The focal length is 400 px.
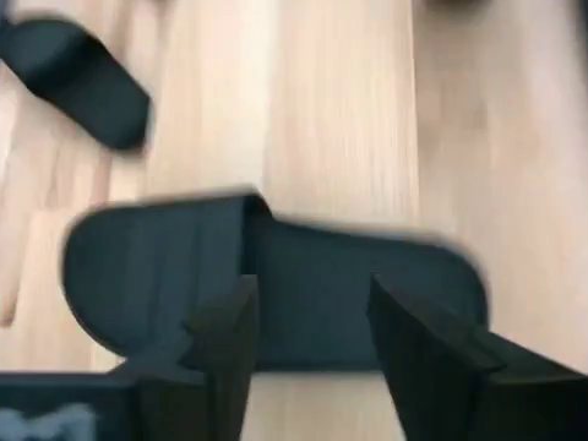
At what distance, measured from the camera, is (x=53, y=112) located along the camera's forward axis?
488 mm

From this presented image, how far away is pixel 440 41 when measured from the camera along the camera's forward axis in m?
0.482

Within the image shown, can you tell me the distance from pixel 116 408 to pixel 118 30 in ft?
1.956

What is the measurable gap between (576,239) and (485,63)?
0.723 ft

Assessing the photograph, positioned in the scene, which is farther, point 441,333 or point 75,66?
point 75,66

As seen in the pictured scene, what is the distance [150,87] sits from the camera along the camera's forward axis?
1.593 ft

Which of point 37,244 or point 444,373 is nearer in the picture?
point 444,373

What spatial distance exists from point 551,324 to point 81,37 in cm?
59.0

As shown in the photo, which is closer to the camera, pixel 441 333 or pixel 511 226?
pixel 441 333

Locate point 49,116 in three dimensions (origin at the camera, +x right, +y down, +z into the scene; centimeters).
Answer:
(-31.4, -13.3, 48.6)

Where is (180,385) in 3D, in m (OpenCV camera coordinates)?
(-0.014, 0.020, 0.046)

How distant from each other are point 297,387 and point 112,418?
1.222ft

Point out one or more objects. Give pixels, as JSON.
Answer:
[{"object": "slide", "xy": [272, 294]}]

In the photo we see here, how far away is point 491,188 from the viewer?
16.65 inches

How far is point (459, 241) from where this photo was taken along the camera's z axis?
1.341 feet

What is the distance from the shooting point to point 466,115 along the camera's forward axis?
0.450 metres

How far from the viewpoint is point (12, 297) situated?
1.384 feet

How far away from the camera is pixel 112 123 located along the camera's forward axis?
1.461ft
